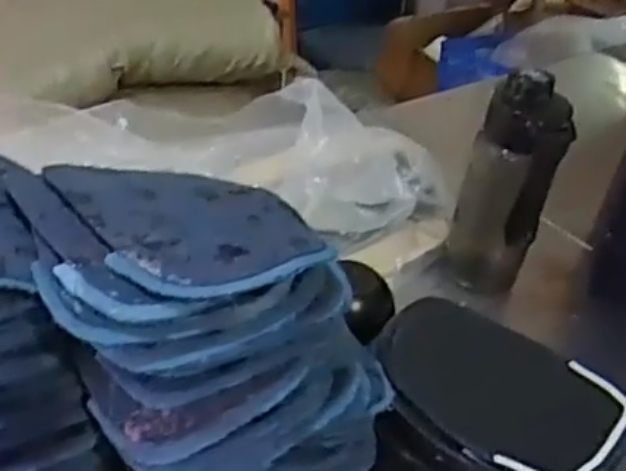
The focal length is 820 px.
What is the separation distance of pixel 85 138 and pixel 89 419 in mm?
397

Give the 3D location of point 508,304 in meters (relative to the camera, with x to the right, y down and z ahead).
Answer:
(0.206, 0.073, 0.871)

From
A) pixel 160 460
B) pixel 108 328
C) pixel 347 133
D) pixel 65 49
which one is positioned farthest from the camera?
pixel 65 49

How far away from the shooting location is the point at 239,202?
0.459m

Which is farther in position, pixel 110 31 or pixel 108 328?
pixel 110 31

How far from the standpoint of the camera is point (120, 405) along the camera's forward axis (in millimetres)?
424

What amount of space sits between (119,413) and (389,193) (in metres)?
0.445

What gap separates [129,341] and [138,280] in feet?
0.093

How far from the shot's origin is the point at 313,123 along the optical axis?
0.847 meters

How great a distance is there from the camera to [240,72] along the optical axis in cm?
220.9

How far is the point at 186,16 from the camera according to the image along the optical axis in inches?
79.45

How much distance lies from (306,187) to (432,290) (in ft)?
0.516

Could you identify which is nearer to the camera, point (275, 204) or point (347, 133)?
point (275, 204)

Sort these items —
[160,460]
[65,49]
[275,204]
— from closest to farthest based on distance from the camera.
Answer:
[160,460], [275,204], [65,49]

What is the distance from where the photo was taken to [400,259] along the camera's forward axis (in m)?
0.811

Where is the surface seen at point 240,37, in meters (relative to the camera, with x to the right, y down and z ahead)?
(-0.191, -0.522, 2.148)

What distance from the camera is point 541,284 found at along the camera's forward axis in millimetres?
882

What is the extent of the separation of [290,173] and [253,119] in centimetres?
11.1

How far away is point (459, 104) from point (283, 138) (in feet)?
1.436

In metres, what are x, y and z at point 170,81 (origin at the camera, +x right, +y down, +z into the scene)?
(-0.373, -0.404, 2.131)

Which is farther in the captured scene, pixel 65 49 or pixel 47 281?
pixel 65 49

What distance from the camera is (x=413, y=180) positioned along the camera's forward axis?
34.84 inches

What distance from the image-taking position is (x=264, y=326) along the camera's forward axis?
396 mm
